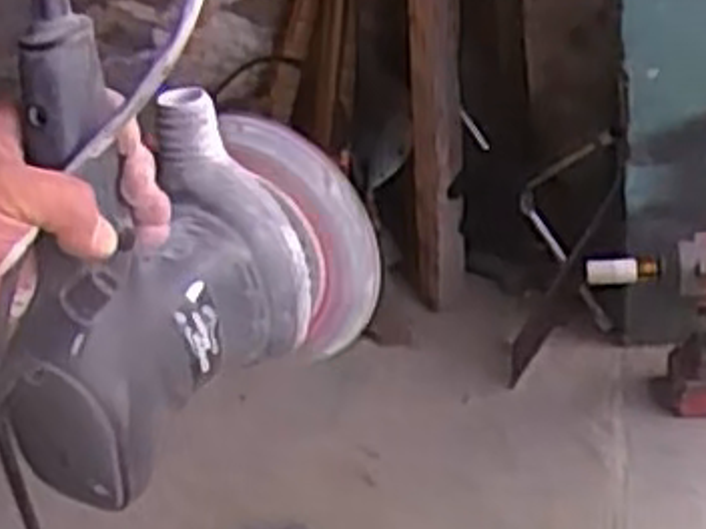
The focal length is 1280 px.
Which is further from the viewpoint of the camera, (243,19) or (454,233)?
(243,19)

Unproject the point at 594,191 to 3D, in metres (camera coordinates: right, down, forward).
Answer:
(0.326, -0.099, 1.729)

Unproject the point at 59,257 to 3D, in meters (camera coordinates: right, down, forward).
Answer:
(-0.125, -0.003, 0.550)

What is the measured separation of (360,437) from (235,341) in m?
1.137

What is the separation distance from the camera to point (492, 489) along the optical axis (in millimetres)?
1701

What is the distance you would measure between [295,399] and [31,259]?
1.272m

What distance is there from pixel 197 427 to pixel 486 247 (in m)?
0.497

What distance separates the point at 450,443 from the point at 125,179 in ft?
4.058

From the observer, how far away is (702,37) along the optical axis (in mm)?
1454

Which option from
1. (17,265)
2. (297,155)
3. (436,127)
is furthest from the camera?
(436,127)

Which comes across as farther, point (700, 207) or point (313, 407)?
point (313, 407)

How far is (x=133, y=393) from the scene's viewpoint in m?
0.562

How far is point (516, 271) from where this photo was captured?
1.930 meters

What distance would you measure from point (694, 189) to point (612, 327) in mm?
283

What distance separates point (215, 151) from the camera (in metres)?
0.631

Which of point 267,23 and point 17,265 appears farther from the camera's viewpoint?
point 267,23

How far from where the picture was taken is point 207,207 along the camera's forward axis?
63.2 cm

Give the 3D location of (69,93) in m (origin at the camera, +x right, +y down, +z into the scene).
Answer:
(-0.119, -0.072, 0.534)

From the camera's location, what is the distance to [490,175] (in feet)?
5.966

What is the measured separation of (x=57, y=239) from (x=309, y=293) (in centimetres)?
16.6

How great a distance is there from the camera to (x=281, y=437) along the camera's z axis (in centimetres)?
178.5

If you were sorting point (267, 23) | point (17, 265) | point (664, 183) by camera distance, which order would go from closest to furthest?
point (17, 265) → point (664, 183) → point (267, 23)

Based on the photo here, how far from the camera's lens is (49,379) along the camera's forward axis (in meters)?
0.557
